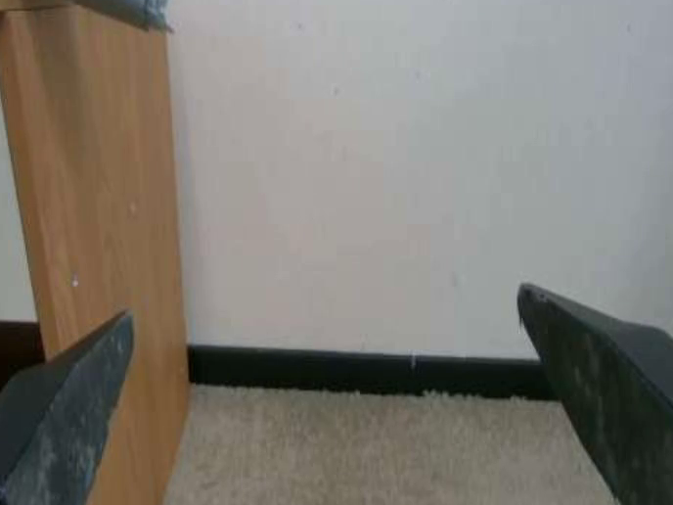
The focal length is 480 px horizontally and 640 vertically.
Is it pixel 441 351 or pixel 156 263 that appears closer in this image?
pixel 156 263

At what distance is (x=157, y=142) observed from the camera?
1.732ft

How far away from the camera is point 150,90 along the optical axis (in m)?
0.501

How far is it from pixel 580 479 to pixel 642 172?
0.329 metres

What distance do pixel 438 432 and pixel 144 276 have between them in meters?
0.461

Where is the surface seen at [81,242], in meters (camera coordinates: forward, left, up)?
(0.345, 0.193, 0.006)

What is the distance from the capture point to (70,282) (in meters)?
0.330

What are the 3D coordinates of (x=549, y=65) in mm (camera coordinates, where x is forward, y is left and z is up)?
(651, -274, 183)

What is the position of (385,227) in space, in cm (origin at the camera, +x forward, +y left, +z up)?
(70.1, -6.9, 2.7)

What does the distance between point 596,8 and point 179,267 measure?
0.591 metres

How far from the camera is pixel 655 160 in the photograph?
2.303ft

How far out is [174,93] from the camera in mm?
616

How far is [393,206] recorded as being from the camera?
27.25 inches

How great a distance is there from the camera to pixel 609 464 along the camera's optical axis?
0.097 metres

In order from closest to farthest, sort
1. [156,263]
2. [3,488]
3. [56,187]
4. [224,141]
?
[3,488]
[56,187]
[156,263]
[224,141]

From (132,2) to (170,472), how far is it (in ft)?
1.572

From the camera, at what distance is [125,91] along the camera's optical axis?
0.429m

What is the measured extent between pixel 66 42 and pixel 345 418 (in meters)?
0.543

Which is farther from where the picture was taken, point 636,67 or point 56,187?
point 636,67

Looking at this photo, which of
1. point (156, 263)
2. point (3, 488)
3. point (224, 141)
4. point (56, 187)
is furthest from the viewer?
point (224, 141)

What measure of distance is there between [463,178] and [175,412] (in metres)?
0.465

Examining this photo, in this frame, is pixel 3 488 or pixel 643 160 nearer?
pixel 3 488

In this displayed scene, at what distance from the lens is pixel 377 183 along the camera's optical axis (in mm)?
680
